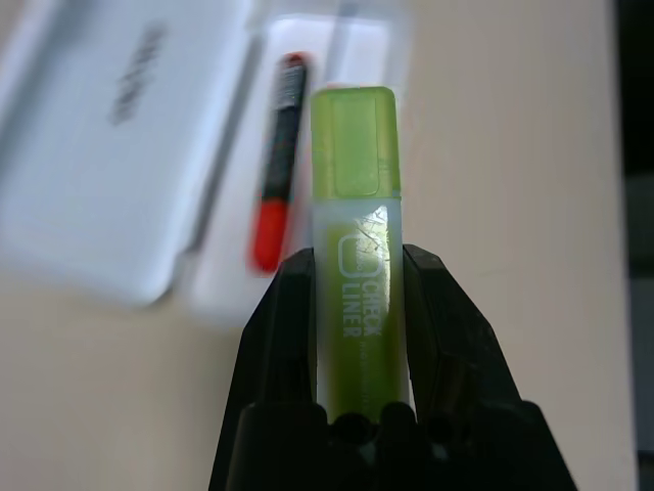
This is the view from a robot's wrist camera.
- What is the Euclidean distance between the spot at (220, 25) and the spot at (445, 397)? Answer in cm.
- 24.7 cm
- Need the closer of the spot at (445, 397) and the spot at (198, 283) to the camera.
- the spot at (445, 397)
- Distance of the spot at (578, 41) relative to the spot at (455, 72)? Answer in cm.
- 7.5 cm
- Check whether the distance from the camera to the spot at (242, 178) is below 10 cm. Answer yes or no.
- no
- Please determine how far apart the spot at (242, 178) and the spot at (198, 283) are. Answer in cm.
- 5.9 cm
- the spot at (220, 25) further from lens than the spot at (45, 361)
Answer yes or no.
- yes
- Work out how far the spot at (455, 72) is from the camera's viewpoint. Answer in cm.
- 23.0 cm
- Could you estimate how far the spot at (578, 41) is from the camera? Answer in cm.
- 23.2 cm
